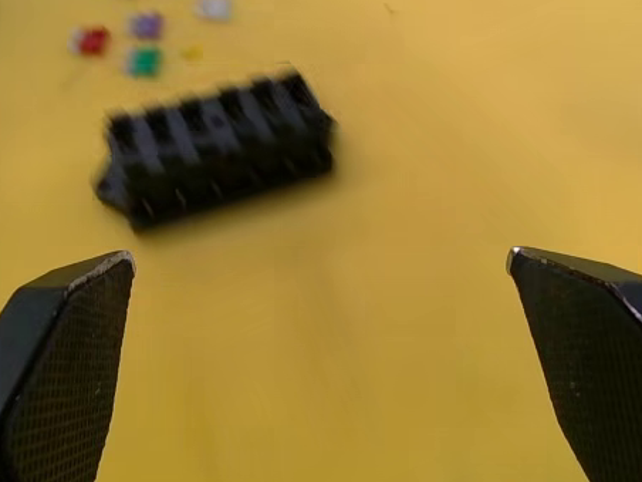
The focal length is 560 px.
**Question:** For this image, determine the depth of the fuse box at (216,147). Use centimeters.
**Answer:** Around 21.2 cm.

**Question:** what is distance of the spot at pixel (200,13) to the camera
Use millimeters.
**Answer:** It's about 303 mm away.

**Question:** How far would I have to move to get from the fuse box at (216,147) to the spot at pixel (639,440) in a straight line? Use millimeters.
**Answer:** They're about 172 mm apart.

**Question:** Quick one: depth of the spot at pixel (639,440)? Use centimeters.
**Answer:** It's about 7.3 cm away.

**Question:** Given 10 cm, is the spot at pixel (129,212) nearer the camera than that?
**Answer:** No

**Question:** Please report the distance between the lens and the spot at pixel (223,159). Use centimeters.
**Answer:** 21.3 cm from the camera.

